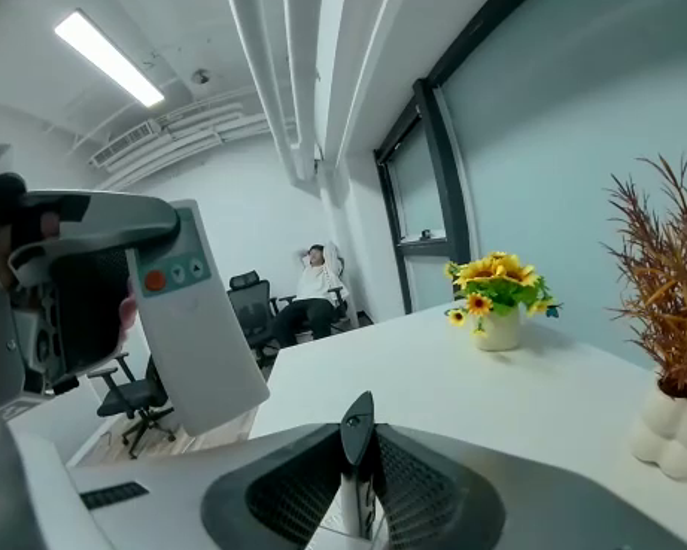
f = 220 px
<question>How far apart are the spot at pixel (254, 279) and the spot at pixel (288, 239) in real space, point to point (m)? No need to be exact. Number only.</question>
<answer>0.7</answer>
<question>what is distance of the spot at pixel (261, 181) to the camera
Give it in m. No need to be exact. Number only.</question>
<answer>2.9</answer>
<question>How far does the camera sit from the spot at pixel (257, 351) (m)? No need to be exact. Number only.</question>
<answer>2.2</answer>
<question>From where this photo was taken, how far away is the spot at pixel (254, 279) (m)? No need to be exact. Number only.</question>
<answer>2.6</answer>
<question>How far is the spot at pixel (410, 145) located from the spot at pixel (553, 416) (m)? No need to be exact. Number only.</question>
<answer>1.7</answer>
